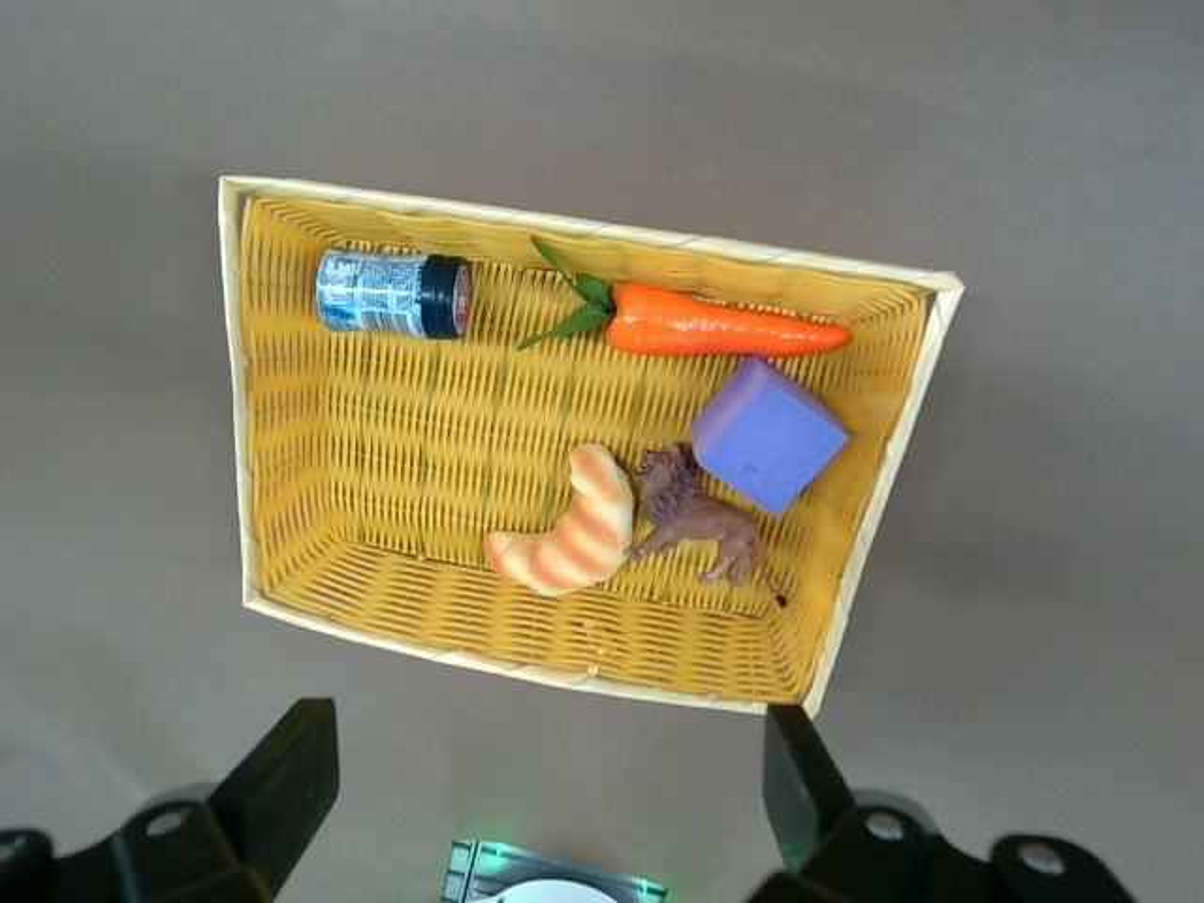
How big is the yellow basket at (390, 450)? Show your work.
Actual span ≈ 38.1 cm
Endpoints: (236, 406), (884, 498)
Span in pixels = sqrt((884 - 236)^2 + (498 - 406)^2) = 654 px
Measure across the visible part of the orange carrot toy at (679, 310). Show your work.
Actual span ≈ 15.7 cm
Endpoints: (584, 299), (849, 332)
Span in pixels = sqrt((849 - 584)^2 + (332 - 299)^2) = 267 px
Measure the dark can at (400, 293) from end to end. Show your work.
Actual span ≈ 8.5 cm
Endpoints: (316, 289), (470, 298)
Span in pixels = sqrt((470 - 316)^2 + (298 - 289)^2) = 154 px
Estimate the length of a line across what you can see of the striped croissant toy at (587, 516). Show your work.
Actual span ≈ 10.0 cm
Endpoints: (523, 582), (626, 477)
Span in pixels = sqrt((626 - 523)^2 + (582 - 477)^2) = 147 px
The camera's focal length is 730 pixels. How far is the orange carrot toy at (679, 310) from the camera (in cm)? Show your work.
Distance = focal length * actual span / span in pixels = 730 * 15.7 / 267 = 42.9 cm
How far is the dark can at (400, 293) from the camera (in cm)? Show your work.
Distance = focal length * actual span / span in pixels = 730 * 8.5 / 154 = 40.3 cm
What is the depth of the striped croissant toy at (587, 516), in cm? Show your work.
Distance = focal length * actual span / span in pixels = 730 * 10.0 / 147 = 49.7 cm
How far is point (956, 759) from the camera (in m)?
0.55
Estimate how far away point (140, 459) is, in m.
0.52
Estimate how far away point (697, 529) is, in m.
0.47
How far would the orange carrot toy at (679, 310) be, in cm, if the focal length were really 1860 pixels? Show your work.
Distance = focal length * actual span / span in pixels = 1860 * 15.7 / 267 = 109.4 cm
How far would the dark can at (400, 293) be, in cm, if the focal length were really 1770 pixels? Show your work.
Distance = focal length * actual span / span in pixels = 1770 * 8.5 / 154 = 97.7 cm
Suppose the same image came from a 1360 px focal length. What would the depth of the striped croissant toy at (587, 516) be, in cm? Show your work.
Distance = focal length * actual span / span in pixels = 1360 * 10.0 / 147 = 92.5 cm
